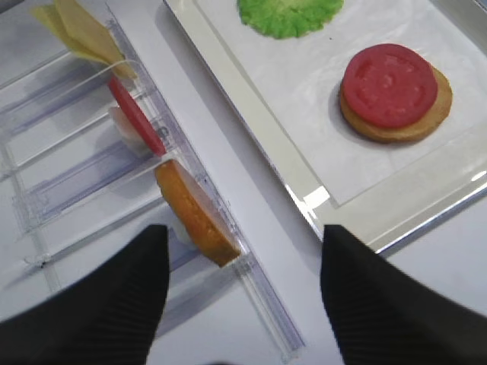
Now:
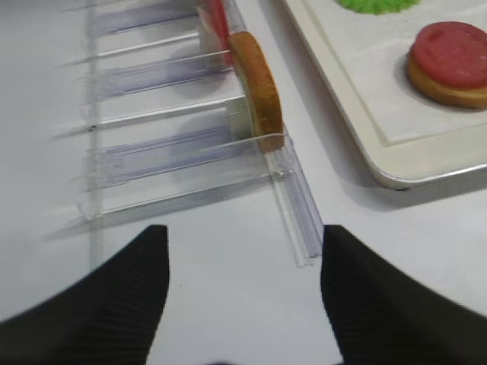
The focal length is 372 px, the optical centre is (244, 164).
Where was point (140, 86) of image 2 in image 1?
[75, 194]
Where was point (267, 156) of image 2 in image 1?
hidden
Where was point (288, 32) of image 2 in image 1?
[211, 82]
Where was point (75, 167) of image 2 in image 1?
hidden
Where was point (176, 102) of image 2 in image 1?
[119, 205]
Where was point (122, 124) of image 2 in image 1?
[71, 248]
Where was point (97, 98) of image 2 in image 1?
[35, 222]
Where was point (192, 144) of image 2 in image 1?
hidden
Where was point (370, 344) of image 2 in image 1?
on the gripper
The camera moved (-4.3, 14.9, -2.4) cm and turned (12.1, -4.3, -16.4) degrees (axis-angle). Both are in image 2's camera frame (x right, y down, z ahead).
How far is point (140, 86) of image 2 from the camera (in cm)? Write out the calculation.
In image 1: (75, 194)
Lens distortion: small
Without the rotation = (75, 194) rotated by (-12.1, 4.3, 16.4) degrees = (91, 227)
Shift in y = 227 − 86 = 141 px
Pixels from centre = 227 − 164 = 63 px
Depth = (focal length × move down − pixels from centre × move ahead) / shift = (372 × 14.9 − 63 × (-2.4)) / 141 = (5542.8 − (-151.2)) / 141 = 5694 / 141 = 40.4 cm
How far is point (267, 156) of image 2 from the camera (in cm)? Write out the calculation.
In image 1: hidden, so can't triangulate
Estimated depth ≈ 33.7 cm
